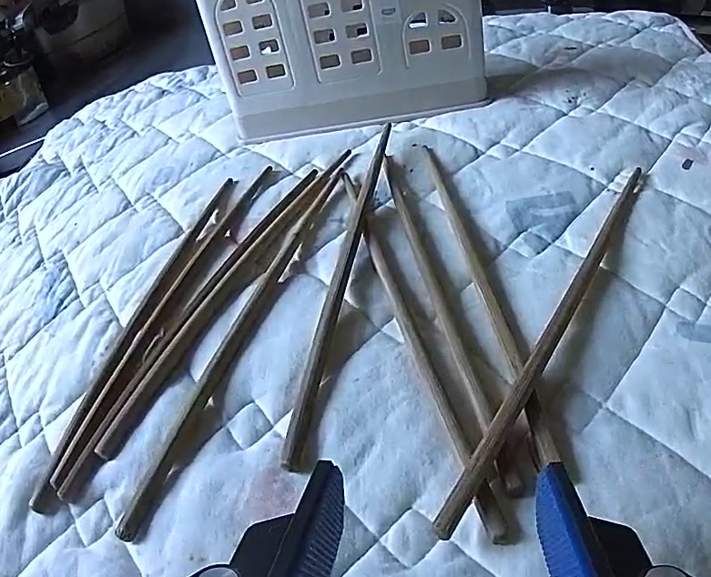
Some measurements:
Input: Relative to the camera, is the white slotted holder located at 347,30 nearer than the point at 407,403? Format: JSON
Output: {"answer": false}
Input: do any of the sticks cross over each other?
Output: yes, a few of them overlap on the right side.
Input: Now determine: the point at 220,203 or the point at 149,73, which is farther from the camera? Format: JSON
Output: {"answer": "point at 149,73"}
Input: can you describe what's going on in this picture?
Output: a bunch of wooden chopsticks are spread out on a white quilted cloth, with a pale plastic holder with cut-out openings standing behind them. the two jaws of a gripper poke in from the bottom edge, and the background at the top left is dark and cluttered.
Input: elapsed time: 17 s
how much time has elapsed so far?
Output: 17 seconds have elapsed.
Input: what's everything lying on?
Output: a white quilted cloth
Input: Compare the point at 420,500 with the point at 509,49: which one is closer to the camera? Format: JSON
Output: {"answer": "point at 420,500"}
